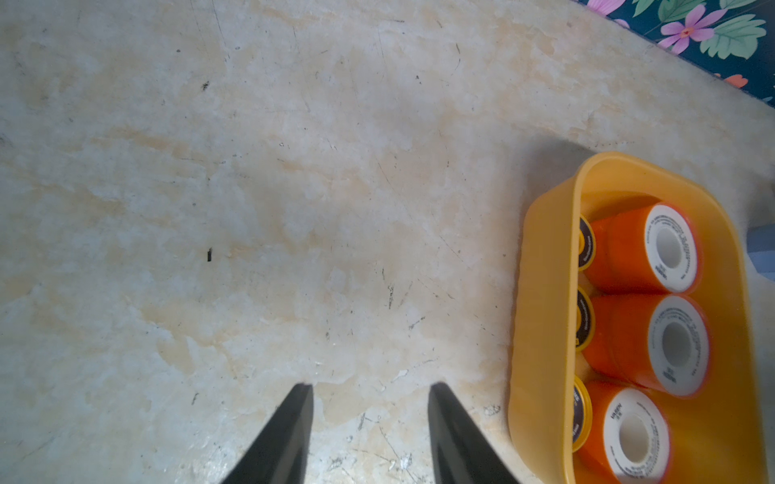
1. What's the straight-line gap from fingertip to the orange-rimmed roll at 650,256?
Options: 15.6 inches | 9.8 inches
9.8 inches
